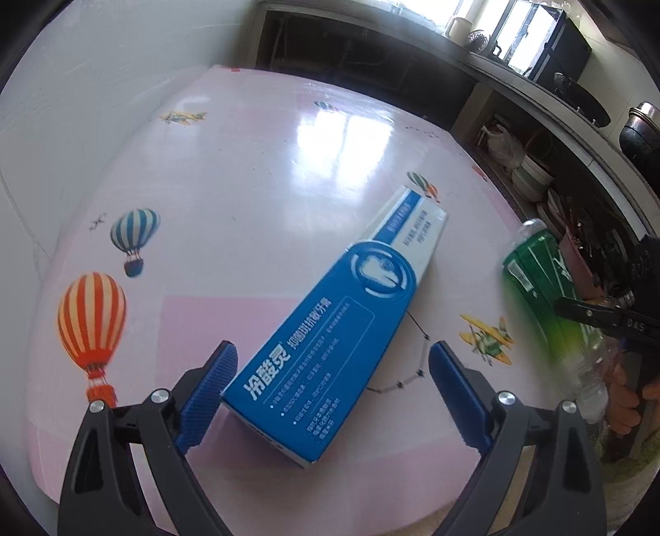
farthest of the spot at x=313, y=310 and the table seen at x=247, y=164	table seen at x=247, y=164
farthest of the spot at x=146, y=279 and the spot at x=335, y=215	spot at x=335, y=215
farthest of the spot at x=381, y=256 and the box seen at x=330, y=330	spot at x=381, y=256
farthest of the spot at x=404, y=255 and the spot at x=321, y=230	spot at x=321, y=230
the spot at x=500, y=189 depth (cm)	75.8
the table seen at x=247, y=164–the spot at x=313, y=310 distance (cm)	16.9
